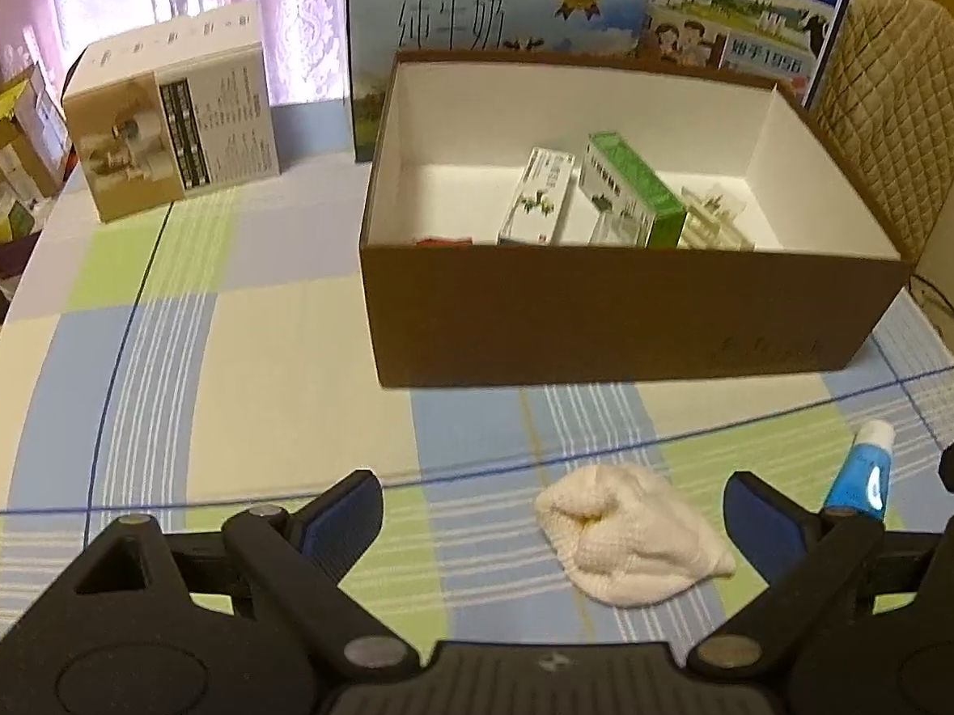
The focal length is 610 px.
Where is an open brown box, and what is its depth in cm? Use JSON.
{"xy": [620, 328], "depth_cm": 35.3}
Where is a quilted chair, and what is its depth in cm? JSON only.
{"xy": [903, 102], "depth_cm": 72.7}
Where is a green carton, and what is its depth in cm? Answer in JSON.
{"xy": [632, 191], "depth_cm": 45.0}
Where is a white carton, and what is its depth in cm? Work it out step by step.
Position in the image: (539, 199)
Edge pixels: (515, 191), (562, 206)
Apparent span = √((562 - 515)² + (206 - 191)²) = 49 px
Real span ≈ 4.0 cm
Depth = focal length × real span / apparent span = 610 × 4.0 / 49 = 49.8 cm
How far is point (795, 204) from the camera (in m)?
0.486
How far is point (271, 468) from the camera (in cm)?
32.4
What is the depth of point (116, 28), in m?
1.021
